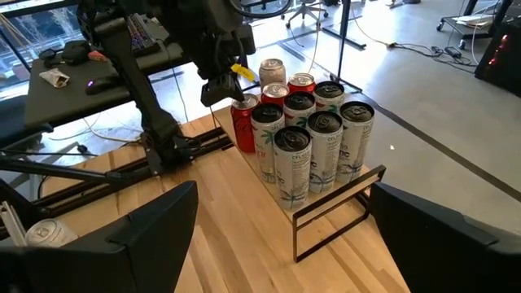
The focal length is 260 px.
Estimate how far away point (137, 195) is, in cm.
71.6
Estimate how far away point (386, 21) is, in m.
3.640
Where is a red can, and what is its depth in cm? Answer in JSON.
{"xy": [241, 109], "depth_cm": 51.5}
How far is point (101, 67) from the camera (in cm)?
114.6
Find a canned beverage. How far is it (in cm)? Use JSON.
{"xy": [266, 114], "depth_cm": 44.0}
